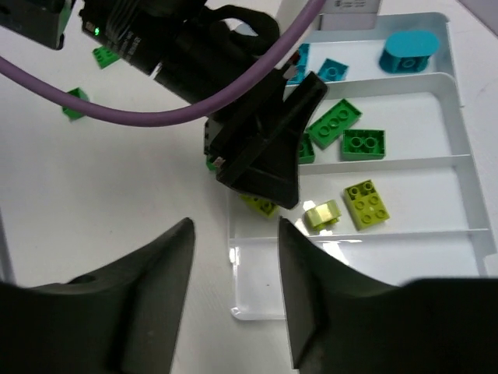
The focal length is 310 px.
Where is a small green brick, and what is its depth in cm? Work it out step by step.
Pixel: (362, 144)
Edge pixels: (342, 145), (384, 145)
Apparent size = 384 - 342 = 42 px
Actual size ≈ 4.7 cm
Distance = focal length * actual size / apparent size = 310 * 4.7 / 42 = 34.7 cm
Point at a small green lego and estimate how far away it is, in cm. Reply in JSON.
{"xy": [322, 216], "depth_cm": 32.1}
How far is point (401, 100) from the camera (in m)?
0.382
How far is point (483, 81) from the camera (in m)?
0.381
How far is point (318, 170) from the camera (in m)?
0.358
